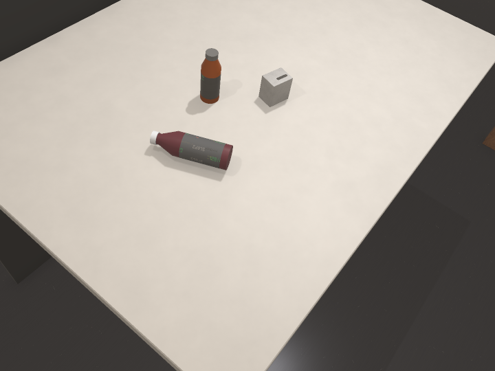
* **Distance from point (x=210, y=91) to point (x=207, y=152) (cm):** 20.1
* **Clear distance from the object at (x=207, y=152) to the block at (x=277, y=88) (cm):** 19.4
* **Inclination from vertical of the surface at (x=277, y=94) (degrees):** 0
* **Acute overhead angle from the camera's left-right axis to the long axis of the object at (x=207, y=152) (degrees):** 14
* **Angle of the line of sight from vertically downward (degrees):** 36
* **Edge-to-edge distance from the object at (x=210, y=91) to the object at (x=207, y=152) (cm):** 14.5
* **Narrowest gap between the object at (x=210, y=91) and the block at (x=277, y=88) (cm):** 10.3
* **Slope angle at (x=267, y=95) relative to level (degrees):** 90
